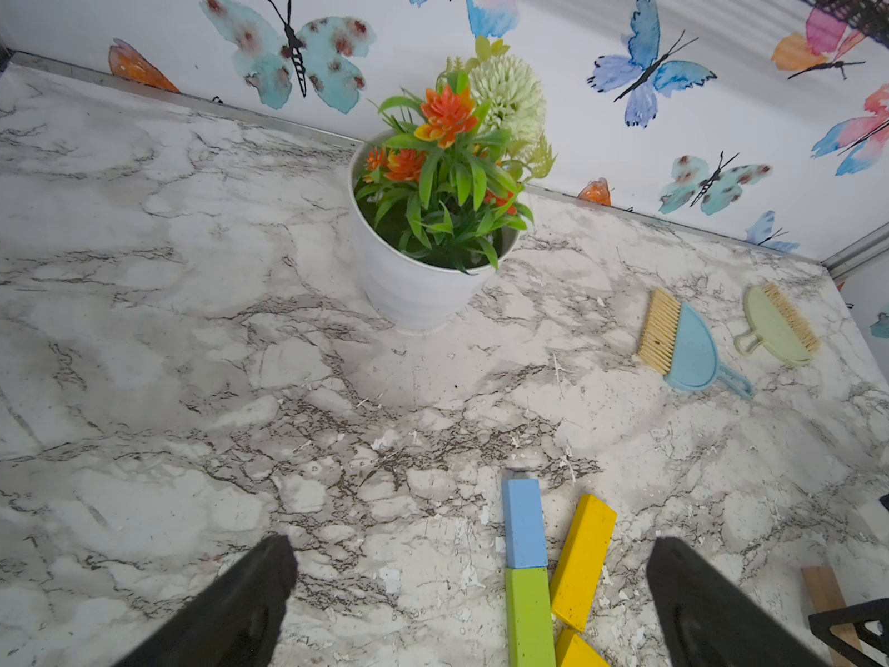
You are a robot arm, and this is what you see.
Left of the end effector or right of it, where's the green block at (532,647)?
For alignment with the green block at (532,647), the direction of travel is right.
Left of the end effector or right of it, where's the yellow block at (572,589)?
For alignment with the yellow block at (572,589), the direction of travel is right.
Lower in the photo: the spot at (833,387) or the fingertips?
In the photo, the fingertips appear lower than the spot at (833,387).
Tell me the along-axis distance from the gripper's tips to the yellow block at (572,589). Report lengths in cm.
The fingertips would draw level with the yellow block at (572,589) after a forward move of 11.3 centimeters.
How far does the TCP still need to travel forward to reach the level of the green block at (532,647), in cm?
The remaining forward travel before the fingers are even with the green block at (532,647) is 8.0 centimeters.
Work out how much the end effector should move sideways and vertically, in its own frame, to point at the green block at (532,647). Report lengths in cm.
In the gripper frame, pointing the fingers straight at the green block at (532,647) calls for a shift of 4.4 centimeters to the right and 21.0 centimeters down.
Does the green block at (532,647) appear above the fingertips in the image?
No.
